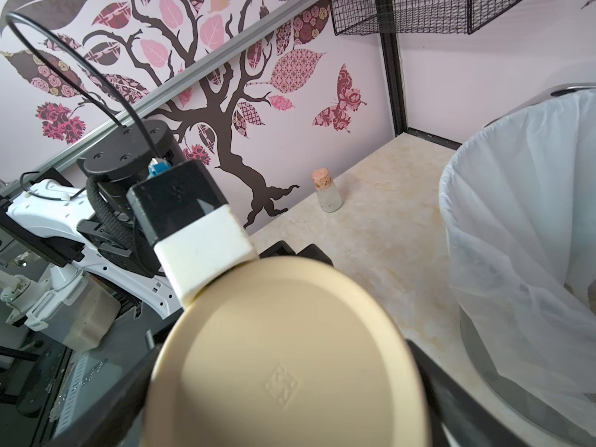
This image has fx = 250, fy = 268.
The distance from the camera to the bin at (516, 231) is 31.0 cm.
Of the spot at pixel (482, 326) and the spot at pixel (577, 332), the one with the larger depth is the spot at pixel (482, 326).
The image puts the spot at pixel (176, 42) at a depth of 53.2 cm.
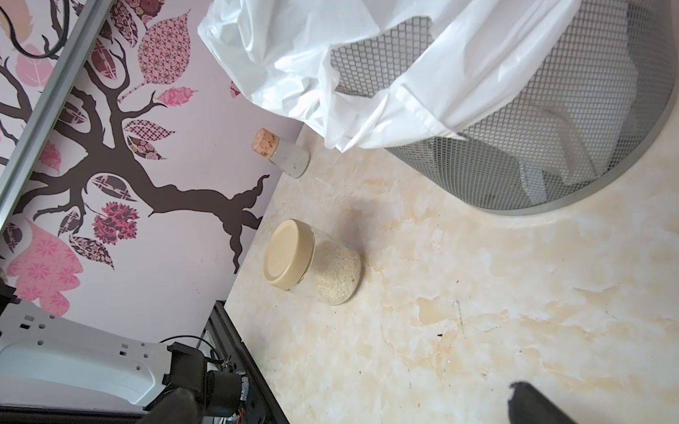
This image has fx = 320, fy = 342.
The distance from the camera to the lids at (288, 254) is 39.1 cm.
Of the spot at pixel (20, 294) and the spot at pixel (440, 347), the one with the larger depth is the spot at pixel (20, 294).
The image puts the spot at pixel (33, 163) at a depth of 60.4 cm.
